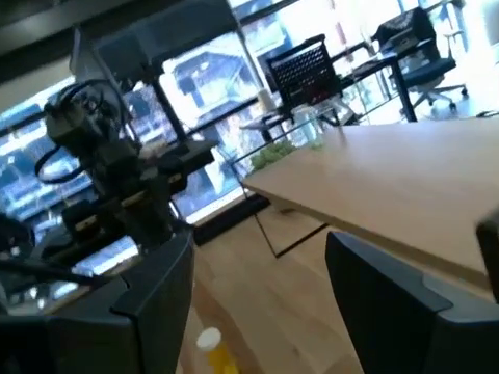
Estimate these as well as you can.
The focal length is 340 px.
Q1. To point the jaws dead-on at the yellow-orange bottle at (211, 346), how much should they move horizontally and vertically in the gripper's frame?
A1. left by 34 millimeters / down by 223 millimeters

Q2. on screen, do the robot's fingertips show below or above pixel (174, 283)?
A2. above

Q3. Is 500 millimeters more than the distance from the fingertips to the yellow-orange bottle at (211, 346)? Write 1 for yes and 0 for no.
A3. 1

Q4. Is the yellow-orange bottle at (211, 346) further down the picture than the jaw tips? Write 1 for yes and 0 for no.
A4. 1

